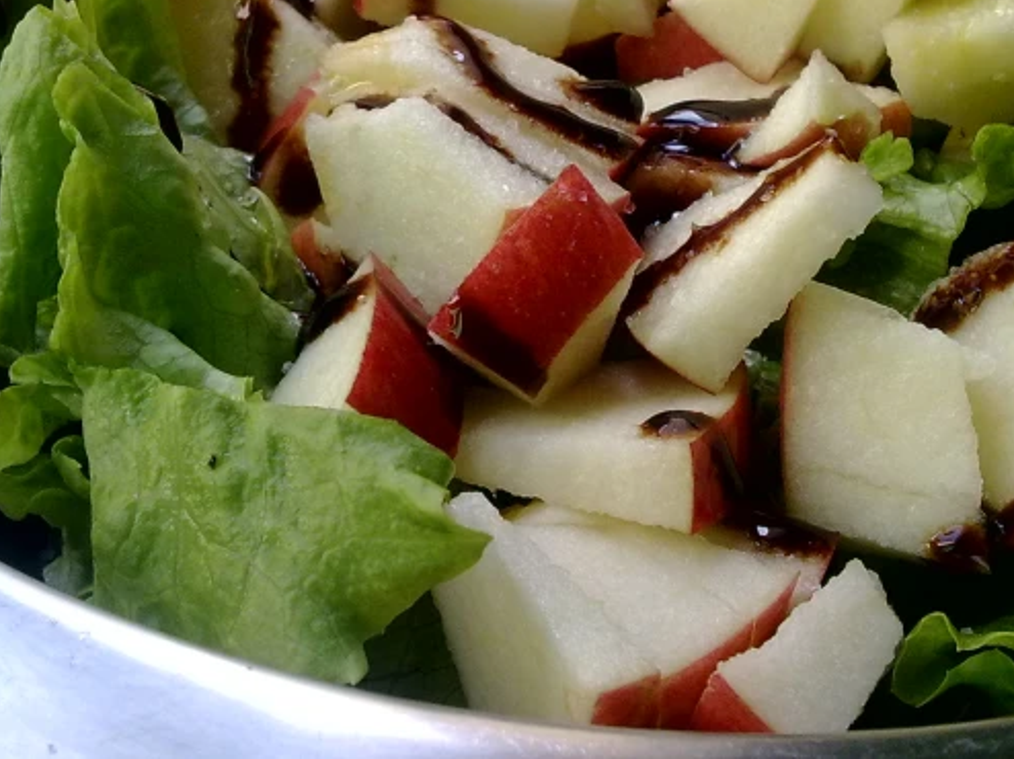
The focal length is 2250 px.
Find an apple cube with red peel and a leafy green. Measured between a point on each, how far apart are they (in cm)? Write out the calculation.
Apple cube with red peel: at (495, 97), depth ≈ 29.7 cm
Leafy green: at (265, 522), depth ≈ 24.3 cm
Difference in the image plane ≈ 5.4 cm
Depth difference = 29.7 - 24.3 = 5.4 cm
Total distance = sqrt(difference in the image plane^2 + depth difference^2) = sqrt(5.4^2 + 5.4^2) = 7.6 cm
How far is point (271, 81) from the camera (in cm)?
32.3
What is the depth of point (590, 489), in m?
0.257
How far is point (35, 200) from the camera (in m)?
0.280
